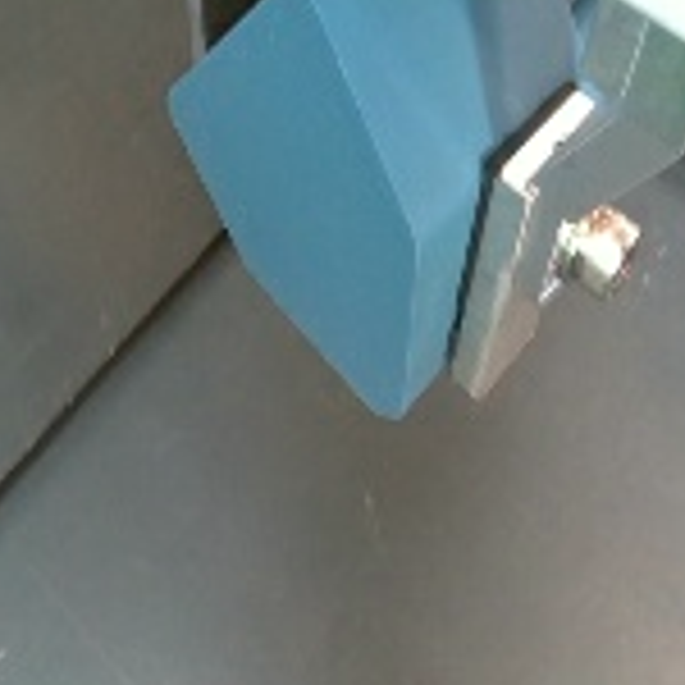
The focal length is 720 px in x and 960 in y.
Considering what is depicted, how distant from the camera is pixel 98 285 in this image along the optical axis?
229 mm

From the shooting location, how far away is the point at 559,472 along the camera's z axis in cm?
23.3

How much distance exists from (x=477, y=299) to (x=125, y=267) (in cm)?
14.6

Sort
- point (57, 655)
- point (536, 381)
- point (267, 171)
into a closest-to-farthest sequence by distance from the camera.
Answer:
point (267, 171), point (57, 655), point (536, 381)

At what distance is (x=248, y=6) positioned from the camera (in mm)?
154

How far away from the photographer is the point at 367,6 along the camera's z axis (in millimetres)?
108

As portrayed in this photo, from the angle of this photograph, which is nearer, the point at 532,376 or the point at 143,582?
the point at 143,582

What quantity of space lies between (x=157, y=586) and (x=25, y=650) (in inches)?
1.54

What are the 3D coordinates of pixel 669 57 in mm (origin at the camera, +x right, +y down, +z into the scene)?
(42, -28, 94)

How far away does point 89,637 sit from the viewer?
7.89 inches

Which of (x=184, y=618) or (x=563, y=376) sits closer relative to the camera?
(x=184, y=618)

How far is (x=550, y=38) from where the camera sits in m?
0.122

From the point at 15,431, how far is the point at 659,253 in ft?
0.764

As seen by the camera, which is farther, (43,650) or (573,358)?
(573,358)

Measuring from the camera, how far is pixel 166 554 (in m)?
0.212

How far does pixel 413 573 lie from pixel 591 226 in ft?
0.393

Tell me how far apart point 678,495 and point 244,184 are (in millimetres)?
165

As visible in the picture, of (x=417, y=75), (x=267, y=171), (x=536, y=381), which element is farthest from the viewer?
(x=536, y=381)

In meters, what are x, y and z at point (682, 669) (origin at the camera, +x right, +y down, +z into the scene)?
(0.097, 0.070, 0.207)

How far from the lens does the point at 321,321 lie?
14.5 centimetres

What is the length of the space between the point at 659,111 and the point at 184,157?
0.181 m

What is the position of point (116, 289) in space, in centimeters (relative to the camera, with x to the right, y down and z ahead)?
(-7.5, -1.3, 23.4)

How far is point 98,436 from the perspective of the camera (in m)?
0.229
